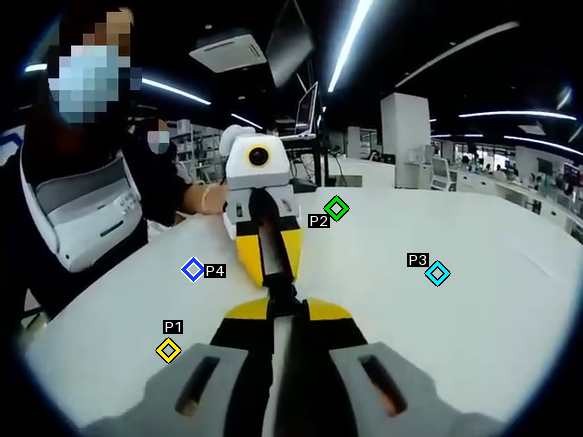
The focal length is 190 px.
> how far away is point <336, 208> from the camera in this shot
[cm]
38.0
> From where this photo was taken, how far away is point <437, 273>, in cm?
14.9
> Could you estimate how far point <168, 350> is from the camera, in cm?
8.6
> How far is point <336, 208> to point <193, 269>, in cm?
28.8
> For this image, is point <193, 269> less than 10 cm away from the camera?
no
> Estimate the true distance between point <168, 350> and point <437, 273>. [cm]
24.7
